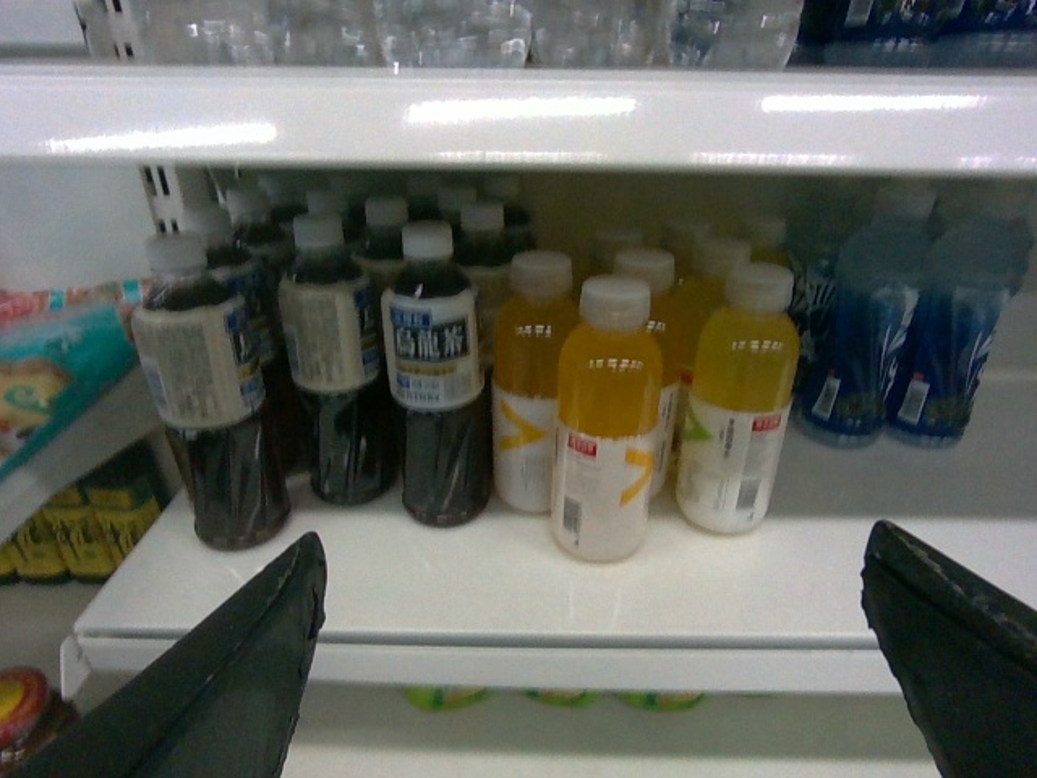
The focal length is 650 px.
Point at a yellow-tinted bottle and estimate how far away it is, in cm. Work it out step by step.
Position in the image: (610, 365)
Edges: (559, 416), (657, 422)
Size in the image = √((657 - 559)² + (422 - 416)²) = 98 px
Real size ≈ 6.0 cm
Distance from the camera = focal length · real size / size in the image = 650 · 6.0 / 98 = 39.8 cm
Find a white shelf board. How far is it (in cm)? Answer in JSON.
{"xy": [563, 120], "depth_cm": 24.1}
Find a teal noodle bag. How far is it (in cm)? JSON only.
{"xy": [62, 360], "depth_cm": 48.6}
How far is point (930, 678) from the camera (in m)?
0.085
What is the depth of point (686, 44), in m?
0.312
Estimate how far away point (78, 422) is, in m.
0.487
